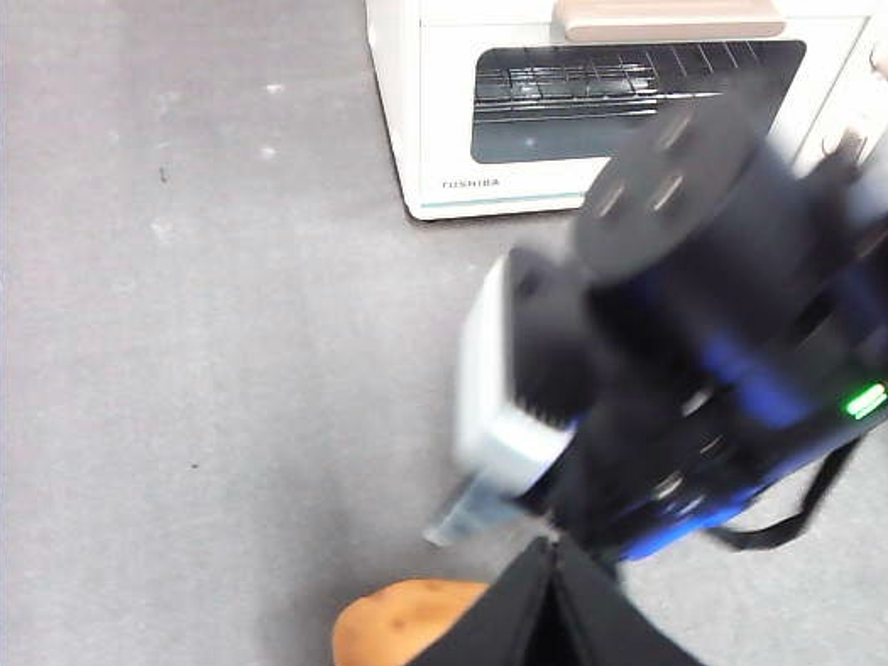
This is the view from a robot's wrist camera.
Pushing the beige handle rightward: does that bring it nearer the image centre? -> no
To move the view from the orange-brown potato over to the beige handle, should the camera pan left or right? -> right
